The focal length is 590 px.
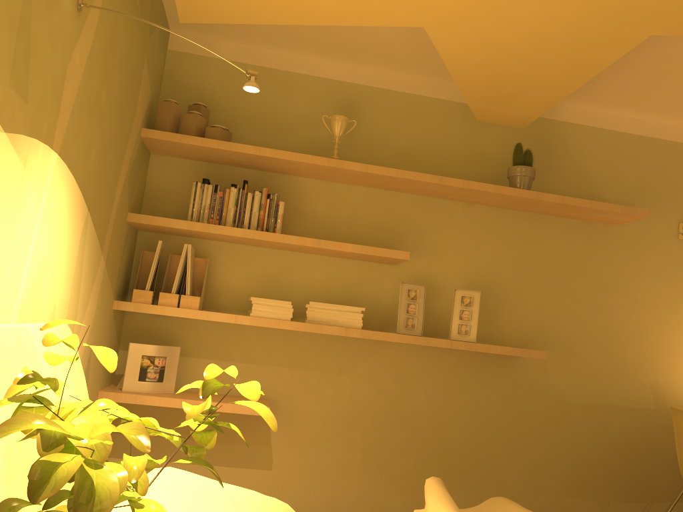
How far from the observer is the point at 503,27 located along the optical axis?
87.2 inches

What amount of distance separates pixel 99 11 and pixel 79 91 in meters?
0.29

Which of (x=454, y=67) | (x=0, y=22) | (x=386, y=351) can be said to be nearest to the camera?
(x=0, y=22)

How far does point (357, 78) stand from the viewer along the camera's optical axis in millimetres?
3241

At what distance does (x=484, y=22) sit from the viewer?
219 centimetres

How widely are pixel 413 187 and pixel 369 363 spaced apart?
0.95 m

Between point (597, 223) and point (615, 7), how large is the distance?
1.62 metres

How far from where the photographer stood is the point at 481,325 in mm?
3218

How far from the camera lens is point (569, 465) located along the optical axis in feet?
10.6

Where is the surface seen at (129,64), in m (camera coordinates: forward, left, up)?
(2.33, 0.84, 0.76)

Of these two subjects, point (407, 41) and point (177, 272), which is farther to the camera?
point (407, 41)

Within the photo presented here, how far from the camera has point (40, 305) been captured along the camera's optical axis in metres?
1.69

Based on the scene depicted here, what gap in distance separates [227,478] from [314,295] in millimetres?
1001

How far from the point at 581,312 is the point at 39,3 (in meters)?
2.96

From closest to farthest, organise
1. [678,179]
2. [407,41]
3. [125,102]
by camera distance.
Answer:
[125,102]
[407,41]
[678,179]

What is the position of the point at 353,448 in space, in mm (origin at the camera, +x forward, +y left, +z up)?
(3040, -63, -989)

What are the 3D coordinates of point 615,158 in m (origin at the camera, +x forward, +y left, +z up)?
(3.45, -1.60, 0.57)

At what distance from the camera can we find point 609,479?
325cm

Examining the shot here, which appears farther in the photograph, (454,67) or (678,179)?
(678,179)

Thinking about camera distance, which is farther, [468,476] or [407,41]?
[468,476]

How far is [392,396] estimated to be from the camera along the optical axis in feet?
10.2

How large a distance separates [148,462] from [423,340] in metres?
2.13

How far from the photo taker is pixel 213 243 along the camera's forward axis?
3.03 meters
